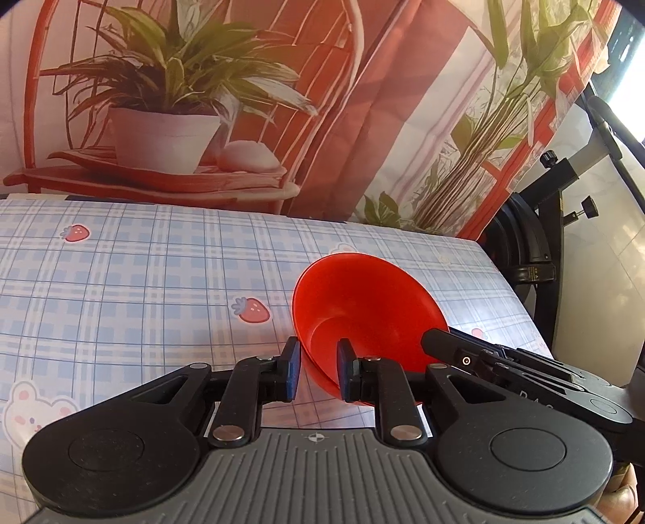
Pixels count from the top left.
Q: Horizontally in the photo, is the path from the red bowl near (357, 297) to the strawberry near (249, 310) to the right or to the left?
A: left
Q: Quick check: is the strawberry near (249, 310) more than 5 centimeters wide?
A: no
